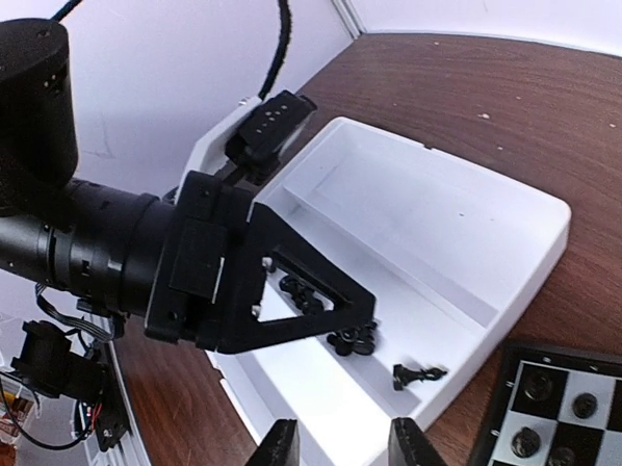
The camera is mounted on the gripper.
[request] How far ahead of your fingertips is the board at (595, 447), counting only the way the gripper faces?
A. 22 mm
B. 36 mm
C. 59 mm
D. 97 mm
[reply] A
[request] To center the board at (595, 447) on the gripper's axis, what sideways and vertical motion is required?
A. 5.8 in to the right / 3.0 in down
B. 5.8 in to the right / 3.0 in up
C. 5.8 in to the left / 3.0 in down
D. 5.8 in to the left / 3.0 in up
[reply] A
